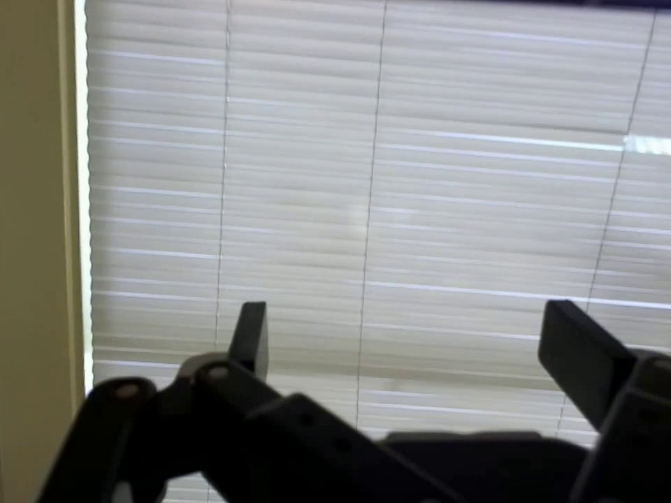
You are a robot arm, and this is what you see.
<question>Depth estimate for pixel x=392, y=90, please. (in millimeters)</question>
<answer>approx. 683 mm</answer>
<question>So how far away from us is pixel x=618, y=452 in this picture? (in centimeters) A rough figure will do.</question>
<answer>approx. 8 cm</answer>
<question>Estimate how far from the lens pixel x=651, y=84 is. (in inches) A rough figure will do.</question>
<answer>approx. 27 in</answer>
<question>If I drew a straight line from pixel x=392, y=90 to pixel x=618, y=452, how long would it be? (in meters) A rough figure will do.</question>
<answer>approx. 0.65 m</answer>
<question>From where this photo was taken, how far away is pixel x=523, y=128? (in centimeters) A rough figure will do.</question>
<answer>approx. 70 cm</answer>
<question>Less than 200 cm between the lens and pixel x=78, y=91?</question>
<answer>yes</answer>
